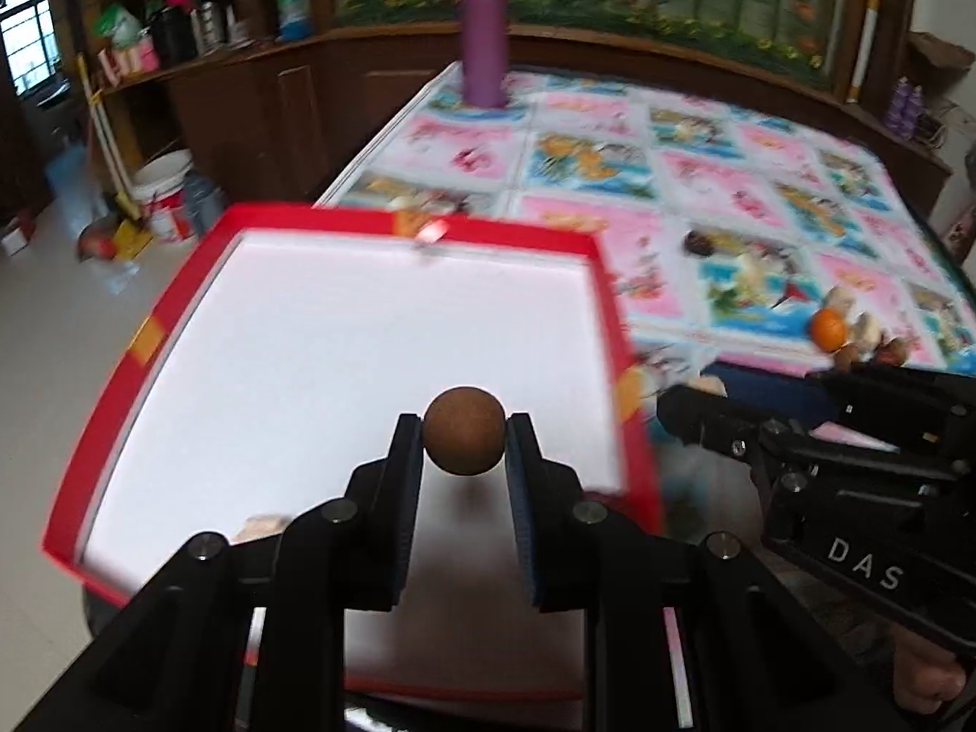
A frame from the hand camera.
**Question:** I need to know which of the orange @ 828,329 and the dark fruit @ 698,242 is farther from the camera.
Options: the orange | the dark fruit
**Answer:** the dark fruit

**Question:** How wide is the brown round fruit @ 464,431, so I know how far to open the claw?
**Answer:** 2.1 cm

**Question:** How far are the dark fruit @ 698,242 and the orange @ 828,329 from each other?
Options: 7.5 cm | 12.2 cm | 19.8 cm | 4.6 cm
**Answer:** 12.2 cm

